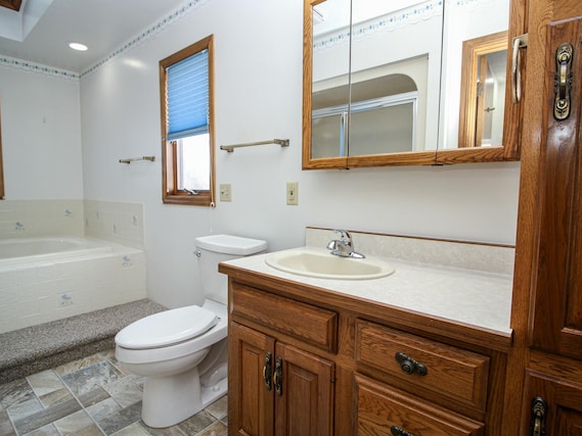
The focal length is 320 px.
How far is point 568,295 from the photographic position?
561mm

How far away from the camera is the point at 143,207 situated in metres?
2.67

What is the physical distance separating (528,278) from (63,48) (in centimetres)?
367

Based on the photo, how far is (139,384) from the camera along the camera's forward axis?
1853 mm

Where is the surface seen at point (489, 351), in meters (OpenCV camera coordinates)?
(0.41, 0.28, 0.66)

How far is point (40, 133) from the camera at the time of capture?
10.8ft

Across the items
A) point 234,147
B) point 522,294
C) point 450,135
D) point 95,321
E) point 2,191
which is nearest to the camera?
point 522,294

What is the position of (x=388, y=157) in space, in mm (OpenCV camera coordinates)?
(376, -233, 1241)

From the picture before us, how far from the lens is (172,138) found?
2.34 m

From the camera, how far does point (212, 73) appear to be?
6.59 ft

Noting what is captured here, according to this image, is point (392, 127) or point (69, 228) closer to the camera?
point (392, 127)

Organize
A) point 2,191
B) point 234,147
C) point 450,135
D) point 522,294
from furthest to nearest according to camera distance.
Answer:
point 2,191 → point 234,147 → point 450,135 → point 522,294

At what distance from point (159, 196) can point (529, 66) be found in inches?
94.5

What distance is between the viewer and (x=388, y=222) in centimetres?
133

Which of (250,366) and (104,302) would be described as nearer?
(250,366)

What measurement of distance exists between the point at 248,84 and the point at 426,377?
1.65m

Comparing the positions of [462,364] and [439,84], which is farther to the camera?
[439,84]

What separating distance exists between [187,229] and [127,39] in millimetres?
1736

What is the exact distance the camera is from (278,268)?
1122 millimetres

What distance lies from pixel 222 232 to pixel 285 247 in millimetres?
521

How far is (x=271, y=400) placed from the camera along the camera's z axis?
110cm

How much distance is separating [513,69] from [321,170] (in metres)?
0.84

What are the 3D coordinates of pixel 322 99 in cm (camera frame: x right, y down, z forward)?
(14, -53, 145)
